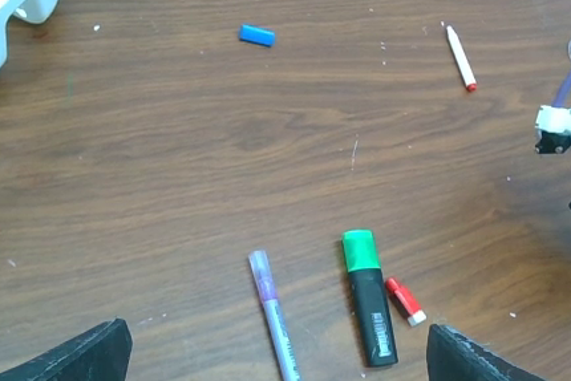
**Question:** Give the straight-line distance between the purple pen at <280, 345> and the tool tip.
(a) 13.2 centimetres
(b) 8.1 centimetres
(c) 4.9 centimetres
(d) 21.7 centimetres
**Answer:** (d) 21.7 centimetres

